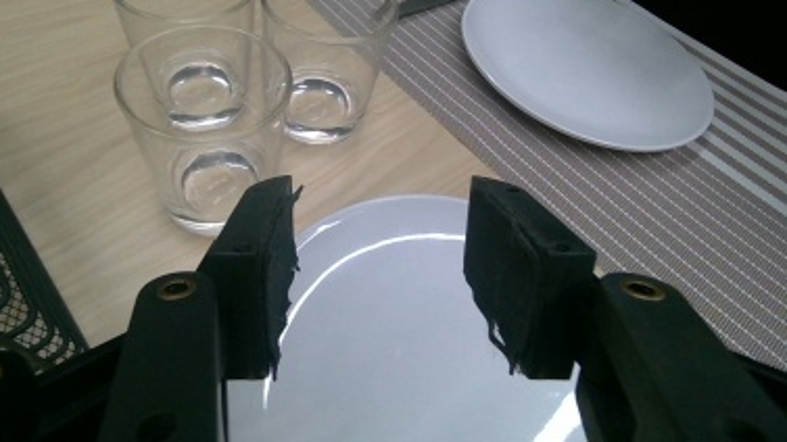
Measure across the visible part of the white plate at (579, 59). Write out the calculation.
Real size ≈ 19.9 cm
Edge pixels: (464, 13), (710, 118)
Size in the image = √((710 − 464)² + (118 − 13)²) = 267 px
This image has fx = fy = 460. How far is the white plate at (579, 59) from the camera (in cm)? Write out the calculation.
Distance from the camera = focal length × real size / size in the image = 460 × 19.9 / 267 = 34.3 cm
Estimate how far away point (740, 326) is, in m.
0.254
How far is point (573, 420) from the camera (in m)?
0.206
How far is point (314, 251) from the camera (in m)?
0.224
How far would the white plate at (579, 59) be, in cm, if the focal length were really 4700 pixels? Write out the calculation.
Distance from the camera = focal length × real size / size in the image = 4700 × 19.9 / 267 = 350.3 cm
